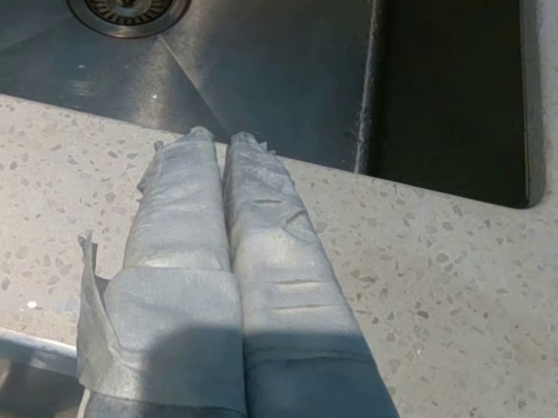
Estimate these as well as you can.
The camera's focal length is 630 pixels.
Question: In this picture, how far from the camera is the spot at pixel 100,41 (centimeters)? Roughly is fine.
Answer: around 54 centimeters

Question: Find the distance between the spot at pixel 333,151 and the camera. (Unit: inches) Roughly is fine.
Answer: around 21 inches

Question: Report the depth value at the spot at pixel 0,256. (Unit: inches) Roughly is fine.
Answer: around 9 inches

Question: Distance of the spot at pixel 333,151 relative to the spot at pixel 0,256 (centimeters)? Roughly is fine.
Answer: around 35 centimeters

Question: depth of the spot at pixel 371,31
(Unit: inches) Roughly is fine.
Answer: around 23 inches

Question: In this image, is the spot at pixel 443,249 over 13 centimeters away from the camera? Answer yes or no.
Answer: yes

